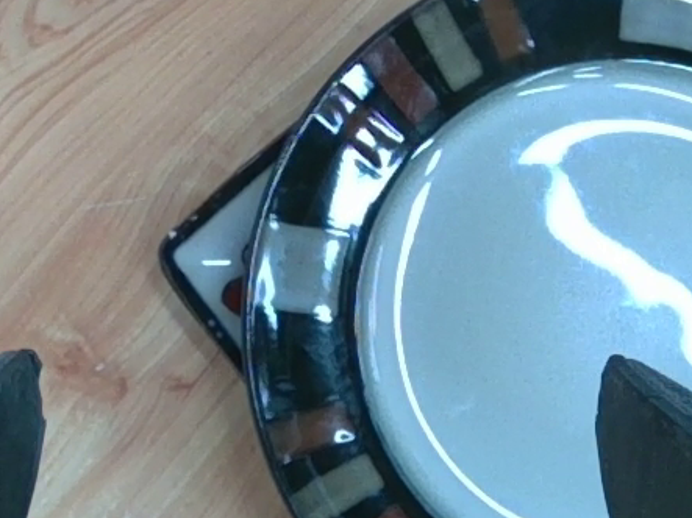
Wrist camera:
Along the viewing direction, how far away is the square plate at <213, 275>?

31.3cm.

Along the viewing direction, how far away is point <164, 0>?

34.1cm.

Along the viewing direction, how far away is point <85, 166>?

33.5cm.

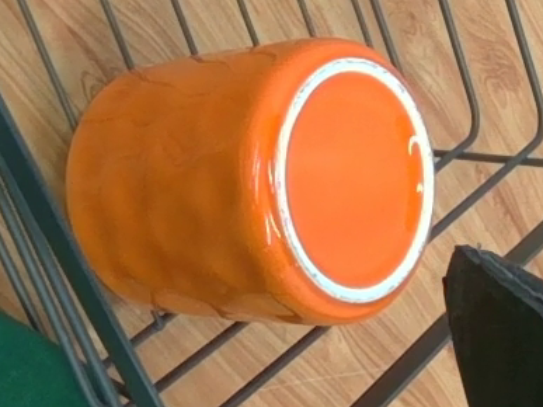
Along the viewing direction, how far away is the orange mug at <218, 180>?

24.1cm.

Along the viewing direction, how far away is point <247, 390>?

35.6cm.

Along the viewing direction, how far away is point <149, 188>?

26.1cm.

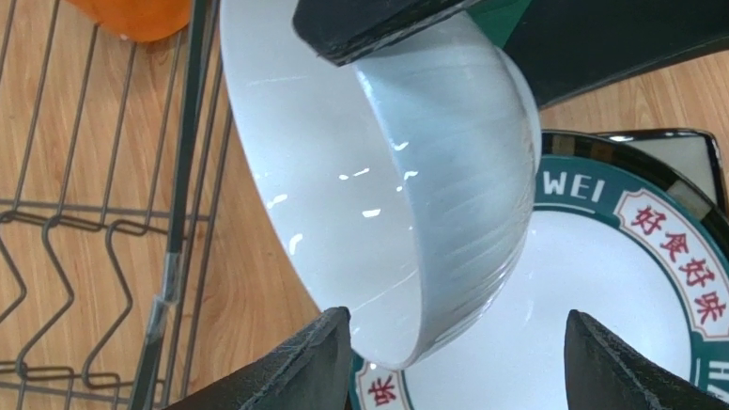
Along the viewing direction, how far away is point <562, 294>?

30.7cm.

Along the viewing direction, how far away is the plate at <677, 265>?

28.6cm.

Along the viewing direction, how far away is point <684, 274>?

28.4cm.

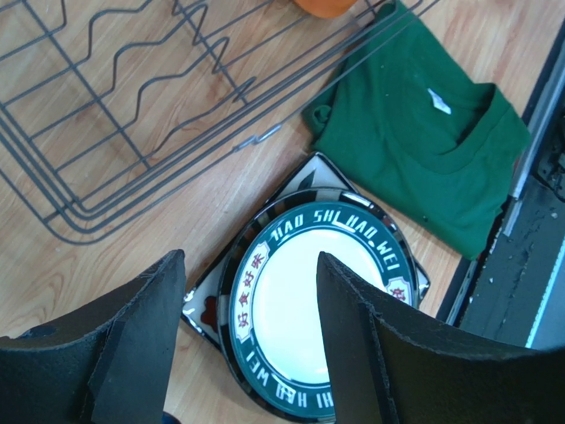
Along the viewing direction, how far away is the square plate at <202, 310>?

33.4cm.

Along the viewing direction, how far away is the round dark-rimmed plate at <303, 301>?

37.0cm.

Along the viewing direction, how far away is point <125, 168>?

32.7cm.

